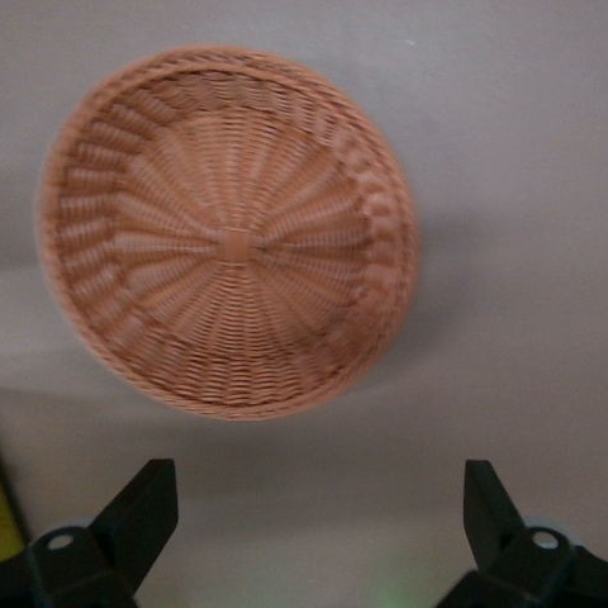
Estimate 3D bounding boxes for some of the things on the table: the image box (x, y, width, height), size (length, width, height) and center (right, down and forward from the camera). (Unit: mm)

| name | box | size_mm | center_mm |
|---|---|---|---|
| round wicker basket | [41, 46, 377, 373] | [281, 280, 55] | [-54, -47, 415] |

